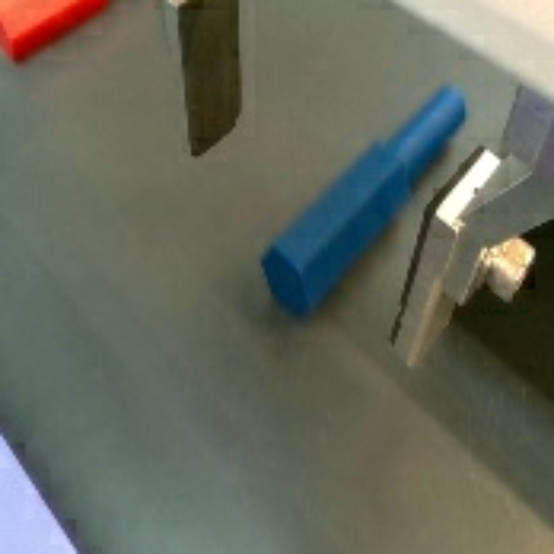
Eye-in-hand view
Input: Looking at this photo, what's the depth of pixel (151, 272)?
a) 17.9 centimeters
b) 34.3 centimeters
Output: a
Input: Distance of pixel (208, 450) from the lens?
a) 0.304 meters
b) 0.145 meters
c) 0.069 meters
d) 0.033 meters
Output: b
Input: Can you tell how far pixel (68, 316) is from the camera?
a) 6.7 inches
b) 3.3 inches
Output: a
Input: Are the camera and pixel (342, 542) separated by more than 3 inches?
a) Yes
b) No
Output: a
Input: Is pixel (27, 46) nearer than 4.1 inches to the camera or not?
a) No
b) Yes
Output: a
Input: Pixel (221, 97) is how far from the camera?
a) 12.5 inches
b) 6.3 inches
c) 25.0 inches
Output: b
